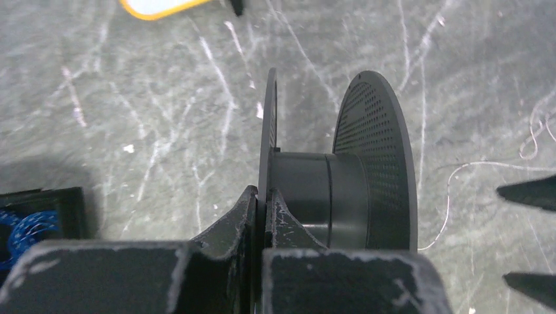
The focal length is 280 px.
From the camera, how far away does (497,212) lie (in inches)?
14.65

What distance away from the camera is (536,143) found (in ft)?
1.210

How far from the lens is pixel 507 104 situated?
1.206 ft

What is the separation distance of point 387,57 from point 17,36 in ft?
1.579

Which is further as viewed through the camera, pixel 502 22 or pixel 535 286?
pixel 502 22

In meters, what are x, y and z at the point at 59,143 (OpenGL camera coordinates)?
(-0.287, 0.020, -0.369)

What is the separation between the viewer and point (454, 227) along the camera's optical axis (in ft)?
1.223

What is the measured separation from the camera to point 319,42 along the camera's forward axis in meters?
0.365

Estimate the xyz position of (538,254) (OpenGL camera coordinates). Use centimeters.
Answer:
(34.9, -12.8, -37.4)

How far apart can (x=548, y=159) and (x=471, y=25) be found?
204 millimetres

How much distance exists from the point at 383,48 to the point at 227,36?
0.202m

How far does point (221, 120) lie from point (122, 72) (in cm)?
14.3

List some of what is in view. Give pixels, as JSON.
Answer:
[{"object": "strand", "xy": [448, 208]}]

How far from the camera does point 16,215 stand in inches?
14.15

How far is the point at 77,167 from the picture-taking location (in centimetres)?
37.0

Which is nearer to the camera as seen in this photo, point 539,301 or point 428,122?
point 539,301

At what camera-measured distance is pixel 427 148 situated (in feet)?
1.212
